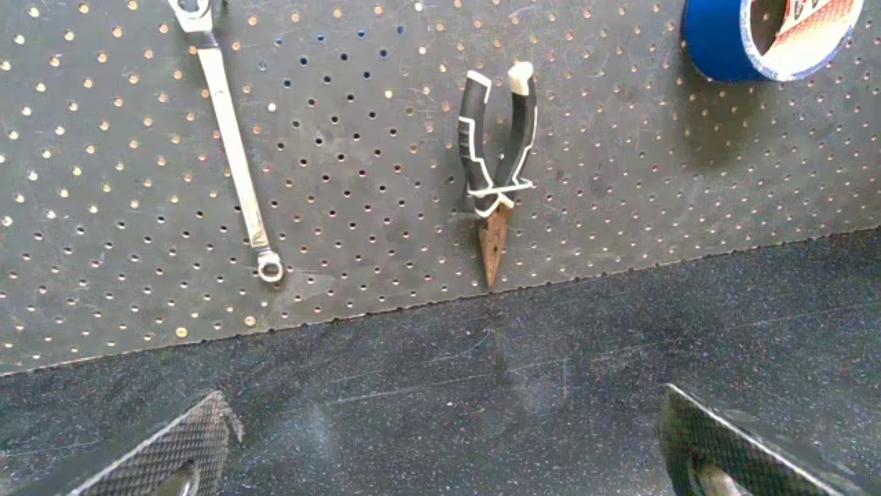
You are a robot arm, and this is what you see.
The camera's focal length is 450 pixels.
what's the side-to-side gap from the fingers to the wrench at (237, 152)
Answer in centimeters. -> left by 14.2 cm
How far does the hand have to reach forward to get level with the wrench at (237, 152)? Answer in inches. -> around 8.3 in
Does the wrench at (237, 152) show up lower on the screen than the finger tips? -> no
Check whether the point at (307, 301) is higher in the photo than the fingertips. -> yes
